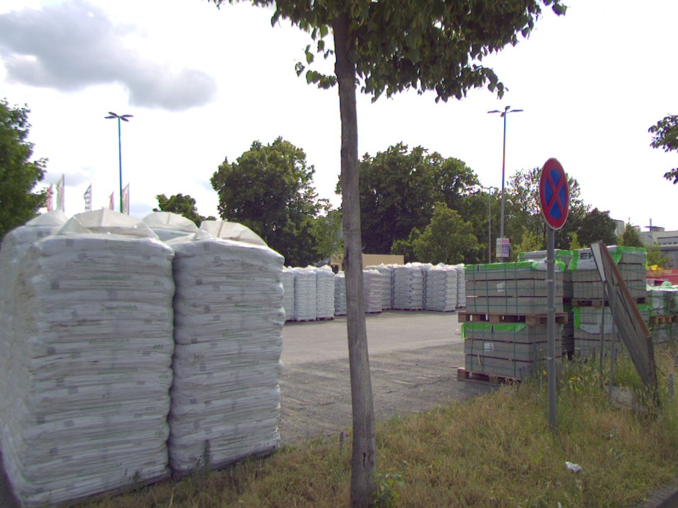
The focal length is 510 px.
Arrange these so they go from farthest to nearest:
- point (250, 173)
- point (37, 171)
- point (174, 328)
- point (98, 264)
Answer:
1. point (250, 173)
2. point (37, 171)
3. point (174, 328)
4. point (98, 264)

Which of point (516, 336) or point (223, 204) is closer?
point (516, 336)

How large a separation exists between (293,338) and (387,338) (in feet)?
8.04

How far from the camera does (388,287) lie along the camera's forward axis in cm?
2413

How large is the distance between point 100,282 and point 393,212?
76210 mm

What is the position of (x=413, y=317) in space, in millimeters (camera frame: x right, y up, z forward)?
(2932, -2413, 19953)

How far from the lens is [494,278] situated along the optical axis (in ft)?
22.8

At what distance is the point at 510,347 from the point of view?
20.9 feet

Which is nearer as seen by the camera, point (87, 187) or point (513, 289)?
point (513, 289)

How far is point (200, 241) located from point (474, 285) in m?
4.38

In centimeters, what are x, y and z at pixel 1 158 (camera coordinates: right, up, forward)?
(-963, 260, 1490)

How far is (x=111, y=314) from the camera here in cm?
313

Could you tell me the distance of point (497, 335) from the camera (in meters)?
6.56

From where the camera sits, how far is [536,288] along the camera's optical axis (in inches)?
247

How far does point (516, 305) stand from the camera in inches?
252

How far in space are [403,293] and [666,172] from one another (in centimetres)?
1327

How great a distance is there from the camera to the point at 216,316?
138 inches

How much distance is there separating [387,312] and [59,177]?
44.6 metres

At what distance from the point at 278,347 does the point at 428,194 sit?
214ft

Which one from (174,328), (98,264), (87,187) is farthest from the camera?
(87,187)

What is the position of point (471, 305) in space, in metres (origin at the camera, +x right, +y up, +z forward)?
(1.82, -0.68, 6.93)

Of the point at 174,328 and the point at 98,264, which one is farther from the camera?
the point at 174,328

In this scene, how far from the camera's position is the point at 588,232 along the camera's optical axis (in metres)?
74.2
